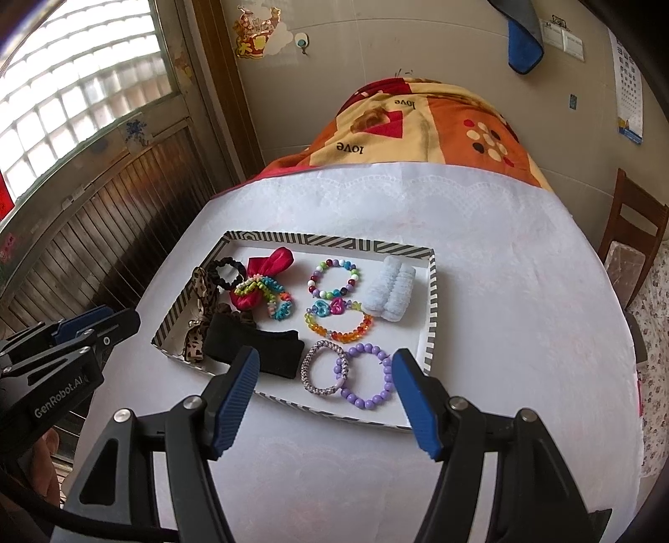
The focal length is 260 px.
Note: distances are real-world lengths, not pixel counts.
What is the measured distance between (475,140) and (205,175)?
2.272ft

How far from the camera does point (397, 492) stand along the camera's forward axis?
17.1cm

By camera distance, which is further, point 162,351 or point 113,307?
point 113,307

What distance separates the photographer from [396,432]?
0.690ft

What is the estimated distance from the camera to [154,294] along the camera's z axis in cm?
38.3

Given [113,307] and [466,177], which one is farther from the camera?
[113,307]

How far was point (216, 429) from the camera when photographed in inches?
2.65

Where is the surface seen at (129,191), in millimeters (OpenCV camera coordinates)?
(-413, -203, 406)

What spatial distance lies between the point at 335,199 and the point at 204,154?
0.46 m

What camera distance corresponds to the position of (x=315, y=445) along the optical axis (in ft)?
0.70

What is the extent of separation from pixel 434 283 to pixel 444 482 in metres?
0.26

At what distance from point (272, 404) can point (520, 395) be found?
276mm

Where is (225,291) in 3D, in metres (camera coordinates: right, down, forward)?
(-0.144, 0.008, 0.361)

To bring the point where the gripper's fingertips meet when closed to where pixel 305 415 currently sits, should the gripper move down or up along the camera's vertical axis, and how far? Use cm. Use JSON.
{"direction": "down", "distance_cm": 9.5}

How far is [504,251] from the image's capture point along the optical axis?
0.33 meters

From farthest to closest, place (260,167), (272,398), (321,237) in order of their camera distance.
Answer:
1. (260,167)
2. (321,237)
3. (272,398)

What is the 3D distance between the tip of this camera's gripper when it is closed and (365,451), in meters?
0.15

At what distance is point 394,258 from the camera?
1.008 ft

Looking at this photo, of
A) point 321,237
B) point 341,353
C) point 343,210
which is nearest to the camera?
point 341,353

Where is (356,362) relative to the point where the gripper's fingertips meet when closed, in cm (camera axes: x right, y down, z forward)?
(3.5, 4.6, 13.6)

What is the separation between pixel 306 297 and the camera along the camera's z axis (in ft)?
1.09

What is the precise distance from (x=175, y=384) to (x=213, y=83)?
740 mm

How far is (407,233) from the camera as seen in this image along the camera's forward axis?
371 millimetres

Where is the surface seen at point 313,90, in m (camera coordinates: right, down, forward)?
(-0.027, -0.561, 0.577)

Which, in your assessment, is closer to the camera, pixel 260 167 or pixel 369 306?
pixel 369 306

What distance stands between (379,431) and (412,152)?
44.5 cm

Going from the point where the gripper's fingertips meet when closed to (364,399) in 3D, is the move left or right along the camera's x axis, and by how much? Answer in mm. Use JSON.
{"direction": "right", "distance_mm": 41}
